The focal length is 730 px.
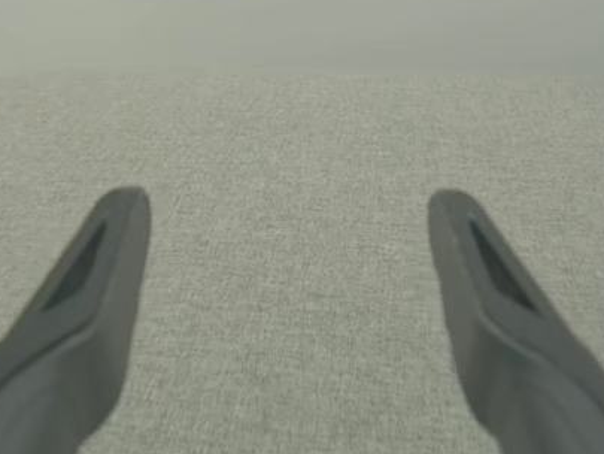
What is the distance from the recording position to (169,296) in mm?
260

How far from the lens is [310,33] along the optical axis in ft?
2.408

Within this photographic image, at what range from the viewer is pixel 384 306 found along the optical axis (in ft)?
0.817

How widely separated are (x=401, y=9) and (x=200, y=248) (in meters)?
0.490

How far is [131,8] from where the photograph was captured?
29.82 inches

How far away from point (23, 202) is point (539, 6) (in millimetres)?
527

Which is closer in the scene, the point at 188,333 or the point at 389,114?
the point at 188,333

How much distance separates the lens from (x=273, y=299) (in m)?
0.257

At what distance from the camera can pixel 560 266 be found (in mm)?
259

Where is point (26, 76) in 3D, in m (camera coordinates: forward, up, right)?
(0.462, 0.097, -0.176)

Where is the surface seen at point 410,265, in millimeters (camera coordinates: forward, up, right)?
(266, -13, 40)

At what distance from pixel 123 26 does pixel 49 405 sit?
2.482 ft

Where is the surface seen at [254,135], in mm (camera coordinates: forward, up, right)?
(357, 46, -23)

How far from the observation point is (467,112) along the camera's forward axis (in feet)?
1.203

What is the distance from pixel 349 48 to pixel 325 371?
21.93 inches

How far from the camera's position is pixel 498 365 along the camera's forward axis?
0.258 ft

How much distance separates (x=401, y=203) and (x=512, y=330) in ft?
0.722

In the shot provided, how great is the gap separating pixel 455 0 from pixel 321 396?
1.805 feet

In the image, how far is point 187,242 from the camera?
28.6cm

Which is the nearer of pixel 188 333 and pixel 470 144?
pixel 188 333
